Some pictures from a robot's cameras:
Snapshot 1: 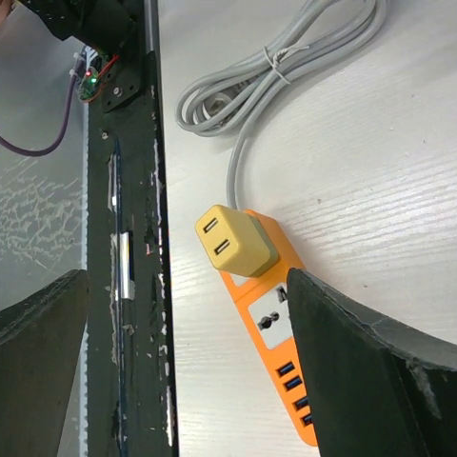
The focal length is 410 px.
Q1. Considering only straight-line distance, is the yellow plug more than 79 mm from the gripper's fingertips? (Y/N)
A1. Y.

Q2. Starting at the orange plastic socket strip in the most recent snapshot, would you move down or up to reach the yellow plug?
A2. up

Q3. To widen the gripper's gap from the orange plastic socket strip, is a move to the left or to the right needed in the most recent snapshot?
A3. left

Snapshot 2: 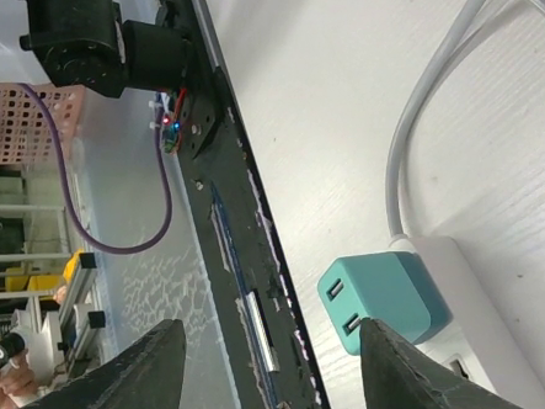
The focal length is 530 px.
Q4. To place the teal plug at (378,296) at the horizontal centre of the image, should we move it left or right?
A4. left

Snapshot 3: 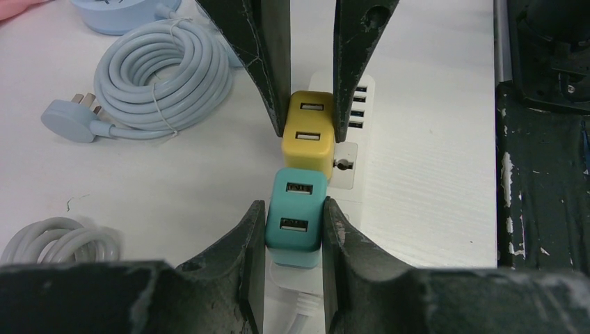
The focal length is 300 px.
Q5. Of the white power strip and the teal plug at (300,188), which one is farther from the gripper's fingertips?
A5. white power strip

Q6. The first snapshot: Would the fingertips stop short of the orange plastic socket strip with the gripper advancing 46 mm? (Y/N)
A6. N.

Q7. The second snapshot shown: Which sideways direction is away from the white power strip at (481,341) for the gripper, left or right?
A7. left

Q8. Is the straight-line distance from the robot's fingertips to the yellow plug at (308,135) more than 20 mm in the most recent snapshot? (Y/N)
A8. Y.

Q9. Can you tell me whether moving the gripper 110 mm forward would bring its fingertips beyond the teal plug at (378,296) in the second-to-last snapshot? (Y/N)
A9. Y.

